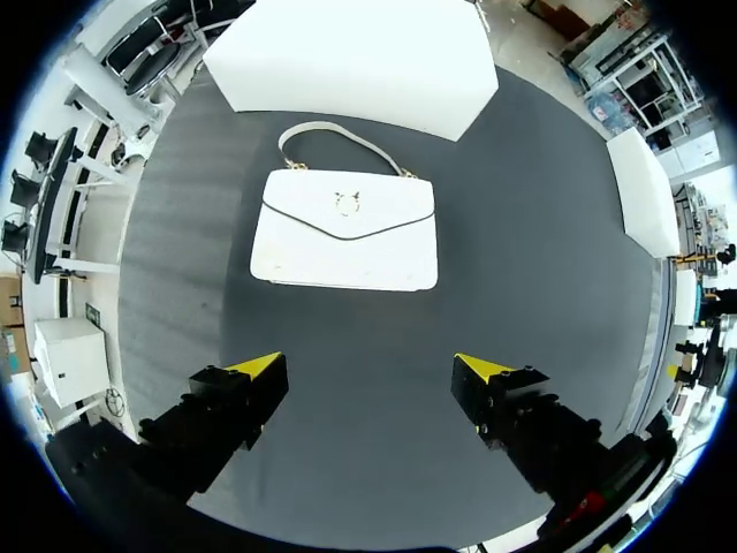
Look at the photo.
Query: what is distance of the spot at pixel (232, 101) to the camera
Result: about 27.6 centimetres
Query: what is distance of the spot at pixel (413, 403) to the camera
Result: about 31.3 centimetres
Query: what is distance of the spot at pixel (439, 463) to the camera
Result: about 31.1 centimetres
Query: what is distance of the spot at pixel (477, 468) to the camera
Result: about 31.6 centimetres
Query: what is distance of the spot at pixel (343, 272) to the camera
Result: about 24.9 centimetres
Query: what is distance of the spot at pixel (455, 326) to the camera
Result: about 32.3 centimetres
